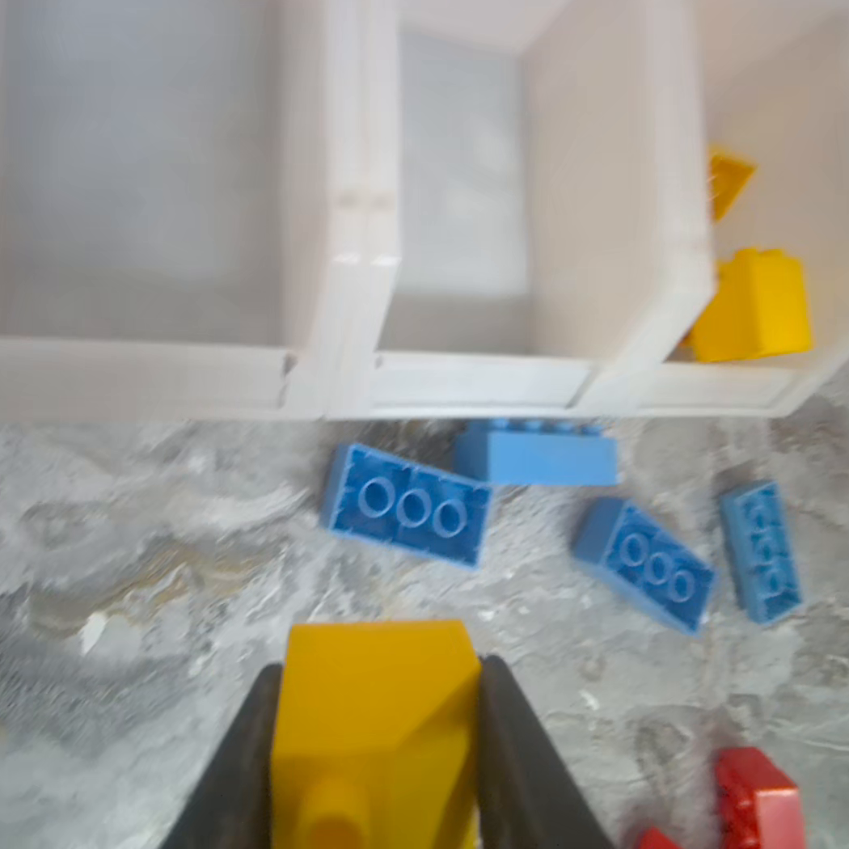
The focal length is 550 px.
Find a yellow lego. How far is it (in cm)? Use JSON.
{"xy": [753, 321], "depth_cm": 22.7}
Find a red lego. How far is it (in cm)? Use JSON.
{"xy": [759, 796], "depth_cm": 25.0}
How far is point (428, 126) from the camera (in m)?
0.251
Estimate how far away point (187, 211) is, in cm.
21.1
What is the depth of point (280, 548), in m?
0.215
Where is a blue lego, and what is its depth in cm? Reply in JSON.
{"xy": [624, 547], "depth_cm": 24.6}
